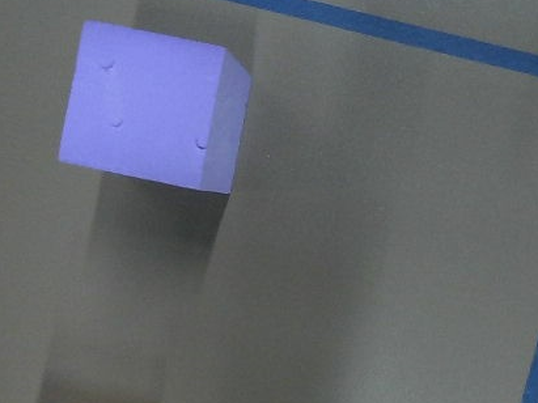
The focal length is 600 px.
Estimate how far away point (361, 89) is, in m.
0.306
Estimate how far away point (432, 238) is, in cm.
30.7
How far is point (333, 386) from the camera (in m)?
0.311
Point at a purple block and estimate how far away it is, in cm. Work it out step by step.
Position in the image: (156, 104)
Edges: (71, 90), (241, 124)
Span in pixels = √((241 − 71)² + (124 − 90)²) = 173 px
Physical span ≈ 7.7 cm
Distance from the camera = focal length × physical span / span in pixels = 600 × 7.7 / 173 = 26.7 cm
